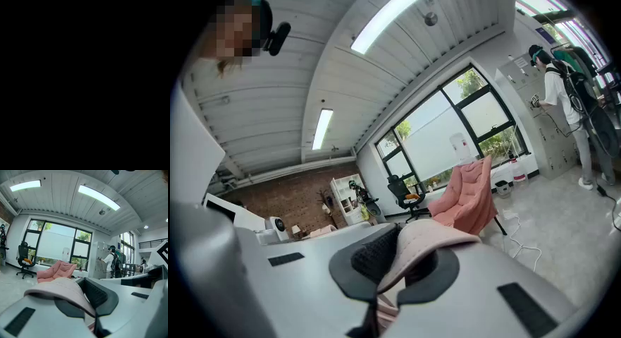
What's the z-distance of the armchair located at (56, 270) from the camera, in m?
1.30
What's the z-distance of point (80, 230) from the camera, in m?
2.87
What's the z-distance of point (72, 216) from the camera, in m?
2.26
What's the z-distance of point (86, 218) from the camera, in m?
2.31
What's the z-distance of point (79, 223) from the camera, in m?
2.50
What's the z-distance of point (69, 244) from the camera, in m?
2.68
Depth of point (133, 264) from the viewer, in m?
2.25
